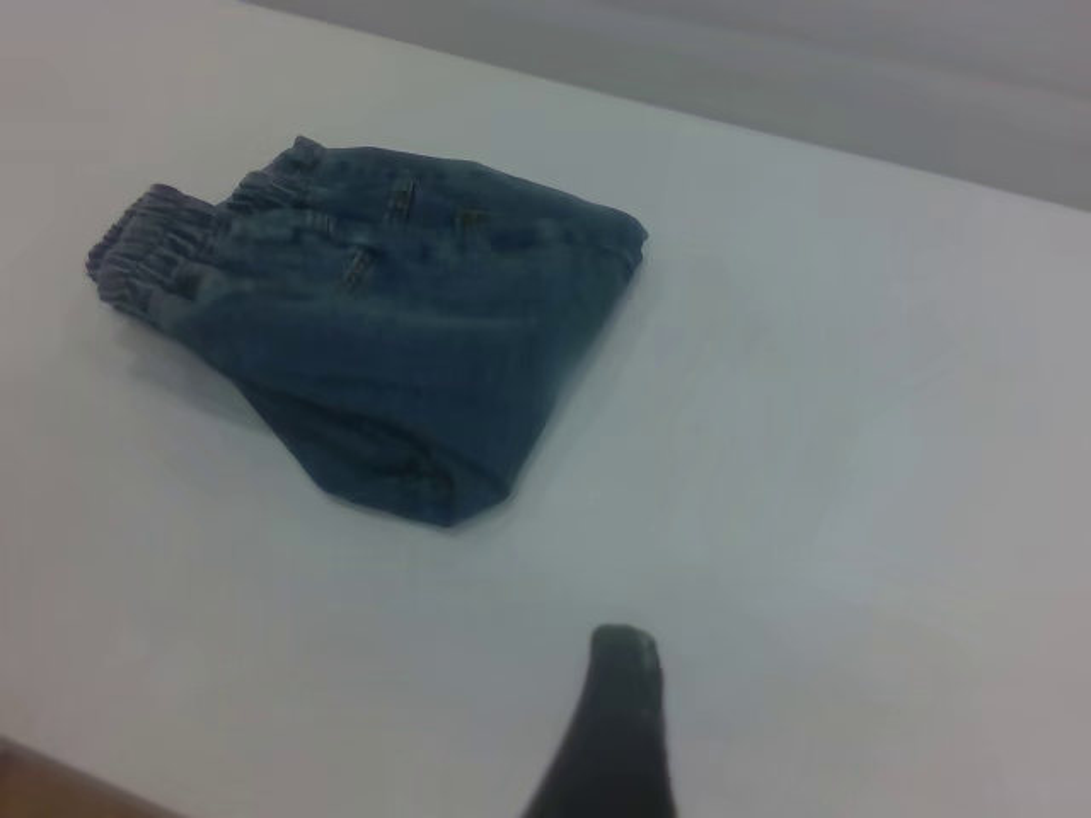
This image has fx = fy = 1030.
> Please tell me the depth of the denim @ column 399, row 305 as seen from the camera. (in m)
0.571 meters
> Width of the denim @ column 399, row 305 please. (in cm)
23.0 centimeters
